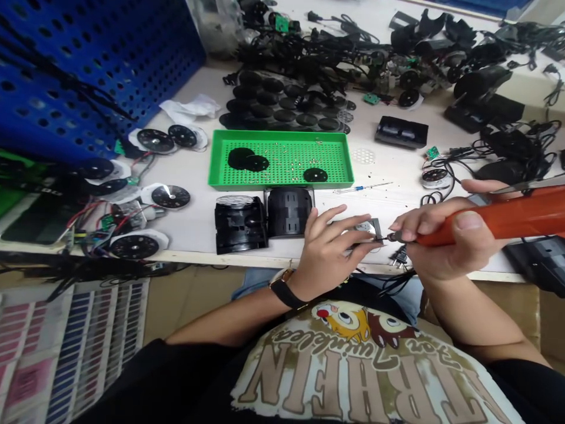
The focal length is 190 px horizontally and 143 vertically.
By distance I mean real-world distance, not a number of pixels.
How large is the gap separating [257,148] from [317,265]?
0.323 meters

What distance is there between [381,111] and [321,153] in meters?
0.231

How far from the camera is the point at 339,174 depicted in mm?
360

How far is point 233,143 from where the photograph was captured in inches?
16.38

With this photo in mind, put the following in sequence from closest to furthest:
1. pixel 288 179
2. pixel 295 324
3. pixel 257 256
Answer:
pixel 295 324
pixel 257 256
pixel 288 179

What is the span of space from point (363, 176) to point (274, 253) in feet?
0.844

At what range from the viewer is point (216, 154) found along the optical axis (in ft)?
1.287

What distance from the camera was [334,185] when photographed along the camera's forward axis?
35.4 cm

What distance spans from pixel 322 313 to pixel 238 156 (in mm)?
373

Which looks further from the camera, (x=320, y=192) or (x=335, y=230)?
(x=320, y=192)

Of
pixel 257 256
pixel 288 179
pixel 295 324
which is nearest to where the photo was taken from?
pixel 295 324

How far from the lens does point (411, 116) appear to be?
0.405m

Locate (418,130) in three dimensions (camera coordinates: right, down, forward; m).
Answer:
(0.303, -0.249, 0.369)

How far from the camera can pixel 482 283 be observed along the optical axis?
14.39 inches

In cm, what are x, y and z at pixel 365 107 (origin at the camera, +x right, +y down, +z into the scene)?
(19.7, -33.6, 42.7)

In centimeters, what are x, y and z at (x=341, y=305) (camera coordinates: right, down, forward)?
(7.8, 16.9, 24.6)

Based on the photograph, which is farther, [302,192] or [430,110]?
[430,110]

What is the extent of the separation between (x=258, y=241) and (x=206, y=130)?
323mm

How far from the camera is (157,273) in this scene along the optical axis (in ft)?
3.609

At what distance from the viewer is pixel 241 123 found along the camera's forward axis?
1.444 ft

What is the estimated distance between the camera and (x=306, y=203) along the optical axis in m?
0.327

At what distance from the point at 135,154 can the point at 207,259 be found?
26.5cm
